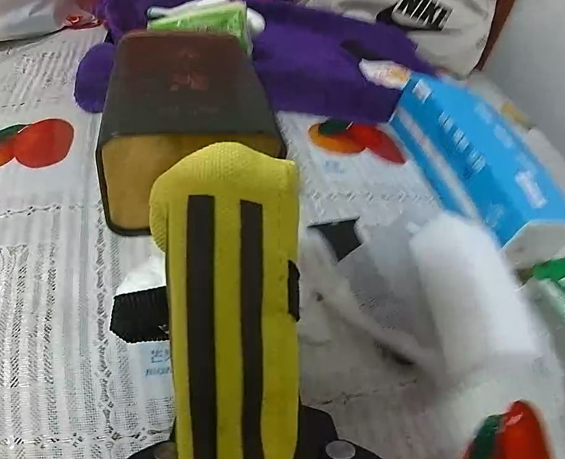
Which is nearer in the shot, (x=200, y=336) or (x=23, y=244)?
(x=200, y=336)

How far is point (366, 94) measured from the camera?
0.290 metres

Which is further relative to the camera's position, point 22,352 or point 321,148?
point 321,148

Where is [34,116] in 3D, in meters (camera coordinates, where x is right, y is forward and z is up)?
(-0.174, 0.223, 0.088)

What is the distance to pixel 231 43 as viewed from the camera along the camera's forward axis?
0.211 metres

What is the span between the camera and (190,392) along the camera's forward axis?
62mm

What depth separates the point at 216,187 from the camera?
0.069m

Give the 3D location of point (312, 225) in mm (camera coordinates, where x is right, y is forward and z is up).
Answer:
(17, 213, 2)

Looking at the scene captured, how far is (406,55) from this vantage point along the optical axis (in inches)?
16.07

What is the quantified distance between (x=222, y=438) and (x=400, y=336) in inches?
5.44

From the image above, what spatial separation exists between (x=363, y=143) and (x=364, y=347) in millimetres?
171

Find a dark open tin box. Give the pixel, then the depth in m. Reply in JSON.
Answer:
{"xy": [186, 119], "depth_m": 0.147}

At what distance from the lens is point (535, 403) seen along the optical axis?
0.171 metres

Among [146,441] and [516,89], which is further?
[516,89]

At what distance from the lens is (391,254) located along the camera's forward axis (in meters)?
0.215

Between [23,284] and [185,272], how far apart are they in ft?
0.427

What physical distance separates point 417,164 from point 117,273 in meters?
0.234

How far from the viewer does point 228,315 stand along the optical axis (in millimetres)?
65
